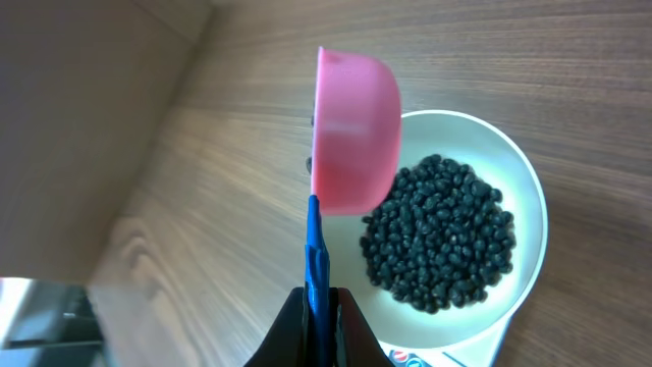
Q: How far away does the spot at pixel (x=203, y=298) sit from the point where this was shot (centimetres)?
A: About 51.3 centimetres.
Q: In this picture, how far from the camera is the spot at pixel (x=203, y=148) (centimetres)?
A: The depth is 65.5 centimetres.
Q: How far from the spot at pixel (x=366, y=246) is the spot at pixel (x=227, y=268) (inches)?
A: Roughly 11.0 inches in a straight line.
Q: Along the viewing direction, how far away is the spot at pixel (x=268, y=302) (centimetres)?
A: Around 42.4 centimetres.
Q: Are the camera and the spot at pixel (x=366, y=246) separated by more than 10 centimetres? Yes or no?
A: Yes
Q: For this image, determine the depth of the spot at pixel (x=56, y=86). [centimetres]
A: Roughly 68.1 centimetres.
